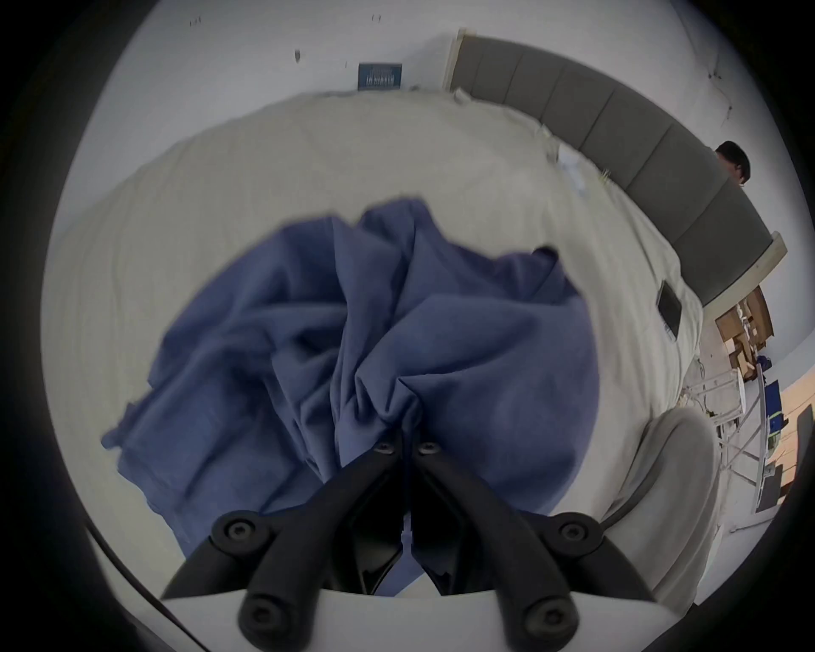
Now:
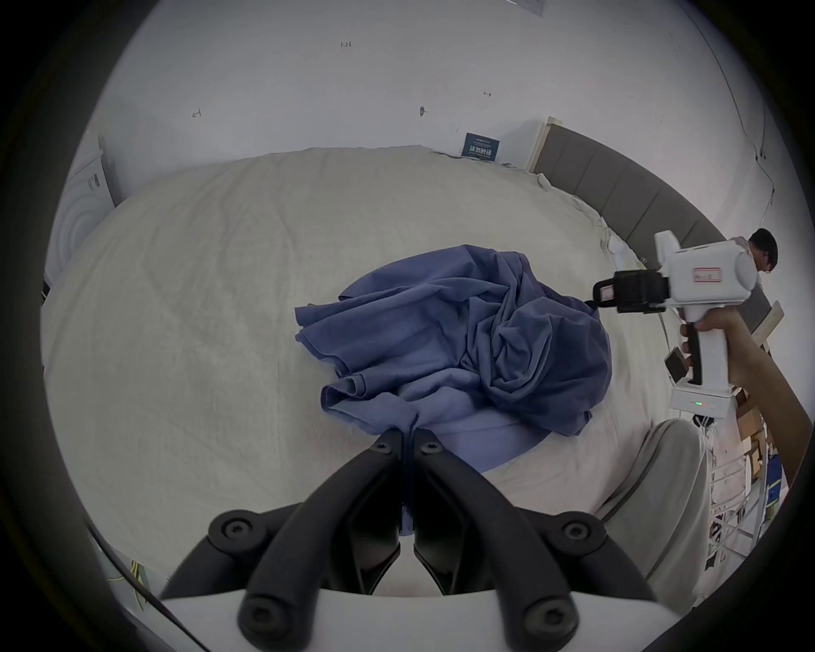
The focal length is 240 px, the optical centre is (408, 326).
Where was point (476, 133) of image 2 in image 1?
[371, 61]
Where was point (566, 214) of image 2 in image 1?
[494, 128]
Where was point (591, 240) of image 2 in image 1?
[533, 154]
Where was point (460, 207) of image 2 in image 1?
[328, 151]
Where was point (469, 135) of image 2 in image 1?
[362, 66]
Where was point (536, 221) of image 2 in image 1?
[449, 141]
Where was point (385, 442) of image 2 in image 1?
on the gripper
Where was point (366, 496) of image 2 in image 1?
on the gripper
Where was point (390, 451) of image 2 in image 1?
on the gripper
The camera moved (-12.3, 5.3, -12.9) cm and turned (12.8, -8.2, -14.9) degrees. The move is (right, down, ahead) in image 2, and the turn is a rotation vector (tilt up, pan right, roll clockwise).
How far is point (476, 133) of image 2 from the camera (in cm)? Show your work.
Same point in image 1: (371, 61)
Lens distortion: too large to triangulate
Depth: about 84.4 cm
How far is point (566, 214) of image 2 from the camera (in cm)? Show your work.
Same point in image 1: (494, 128)
Lens distortion: too large to triangulate
Depth: about 58.8 cm
